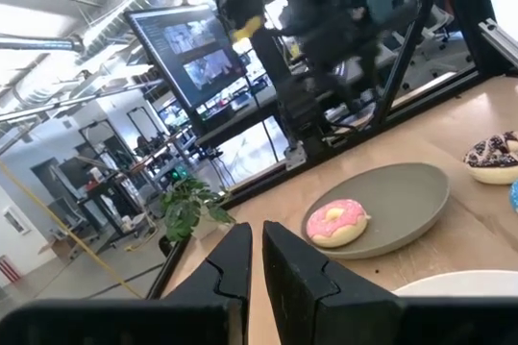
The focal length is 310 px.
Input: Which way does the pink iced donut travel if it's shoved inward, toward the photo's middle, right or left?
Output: Left
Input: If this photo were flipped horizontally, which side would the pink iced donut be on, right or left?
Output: Left
